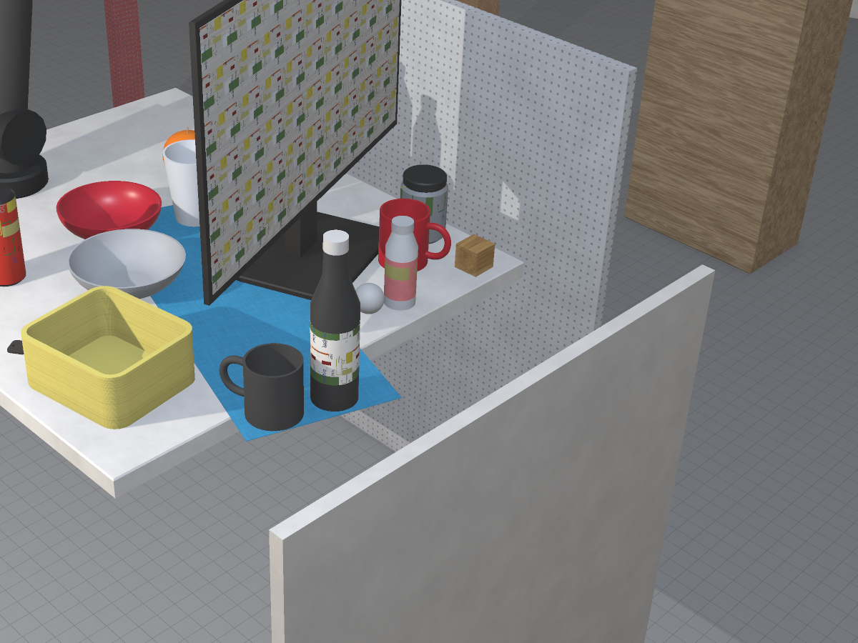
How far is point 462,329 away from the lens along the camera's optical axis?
2.437 metres

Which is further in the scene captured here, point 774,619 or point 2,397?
point 774,619

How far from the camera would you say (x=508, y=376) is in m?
2.397

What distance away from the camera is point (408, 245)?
1805mm

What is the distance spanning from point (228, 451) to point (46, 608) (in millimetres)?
515

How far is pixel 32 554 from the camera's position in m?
2.434

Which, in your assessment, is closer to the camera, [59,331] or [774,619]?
[59,331]

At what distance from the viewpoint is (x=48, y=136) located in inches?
88.71

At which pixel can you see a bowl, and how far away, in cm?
(127,261), 191.1 cm

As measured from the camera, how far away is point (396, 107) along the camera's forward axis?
2.129 m

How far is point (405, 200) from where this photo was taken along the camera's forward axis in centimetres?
195.0

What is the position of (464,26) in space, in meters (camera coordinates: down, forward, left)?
(-0.472, 2.152, -0.057)

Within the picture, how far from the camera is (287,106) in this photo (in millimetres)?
1751

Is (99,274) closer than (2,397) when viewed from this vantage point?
No

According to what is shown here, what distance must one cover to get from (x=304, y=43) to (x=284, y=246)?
0.333 m

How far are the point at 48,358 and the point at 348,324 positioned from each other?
36.3 cm

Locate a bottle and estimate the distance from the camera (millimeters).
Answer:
[401, 265], 1815 millimeters

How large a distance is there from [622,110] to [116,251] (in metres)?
0.765

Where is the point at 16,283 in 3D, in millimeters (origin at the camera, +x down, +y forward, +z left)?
(-52, 1863, 571)
